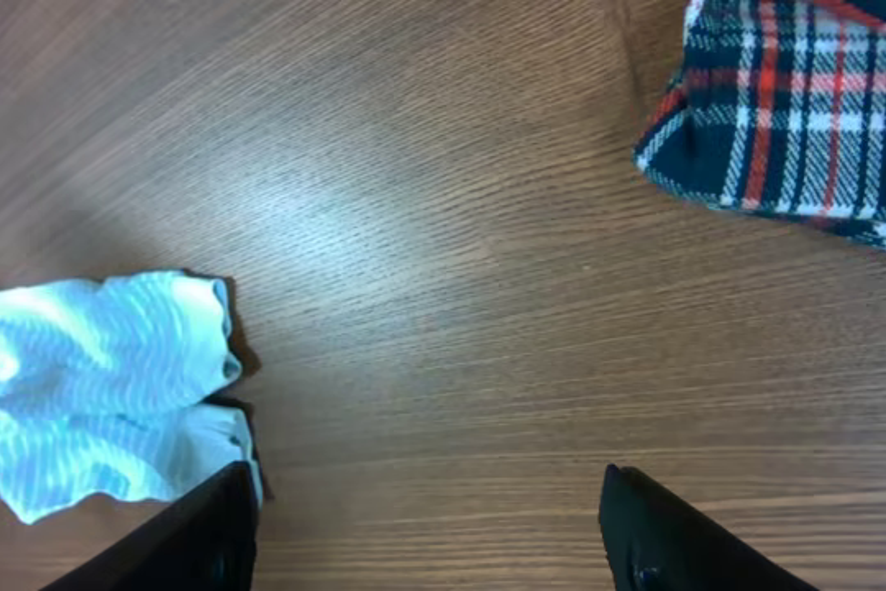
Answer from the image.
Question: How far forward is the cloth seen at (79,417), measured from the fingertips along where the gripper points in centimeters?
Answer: 21.6

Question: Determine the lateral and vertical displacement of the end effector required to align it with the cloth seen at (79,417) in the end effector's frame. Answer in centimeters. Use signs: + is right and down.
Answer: [-24.6, 15.3]

